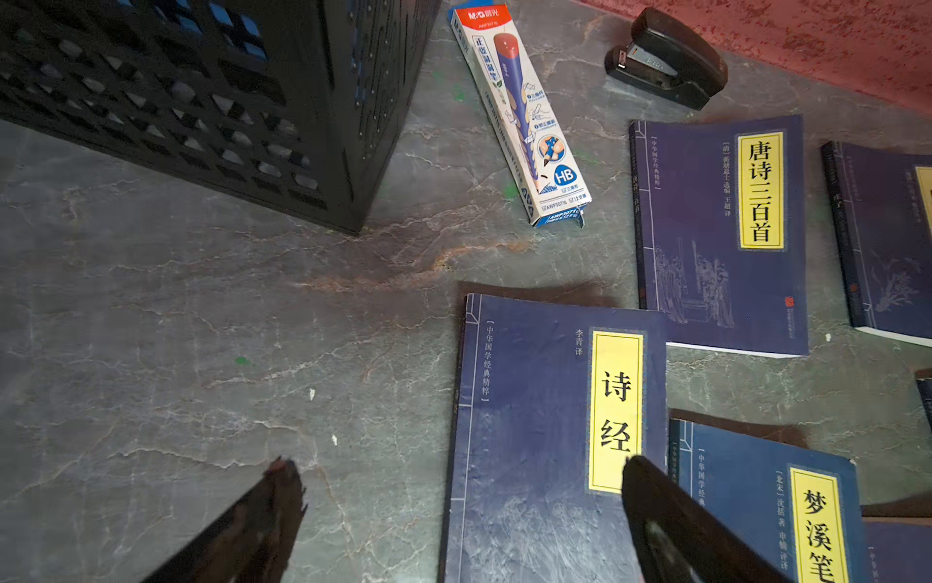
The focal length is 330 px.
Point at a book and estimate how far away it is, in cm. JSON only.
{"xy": [716, 177], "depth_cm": 28.2}
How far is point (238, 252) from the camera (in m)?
0.210
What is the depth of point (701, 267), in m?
0.267
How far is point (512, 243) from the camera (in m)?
0.251
